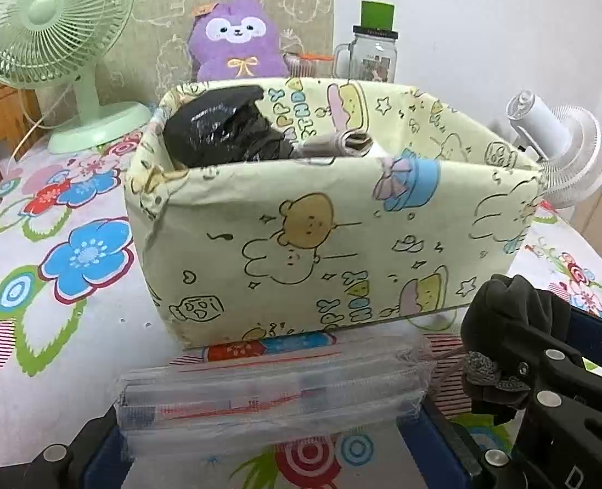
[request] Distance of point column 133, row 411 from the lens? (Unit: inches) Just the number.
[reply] 3.1
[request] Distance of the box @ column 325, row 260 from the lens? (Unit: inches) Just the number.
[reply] 5.3
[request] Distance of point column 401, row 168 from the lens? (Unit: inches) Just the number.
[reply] 4.6
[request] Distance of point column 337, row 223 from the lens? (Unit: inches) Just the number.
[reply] 4.8
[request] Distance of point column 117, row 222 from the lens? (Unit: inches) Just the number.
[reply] 9.8
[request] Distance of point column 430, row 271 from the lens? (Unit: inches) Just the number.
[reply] 6.2
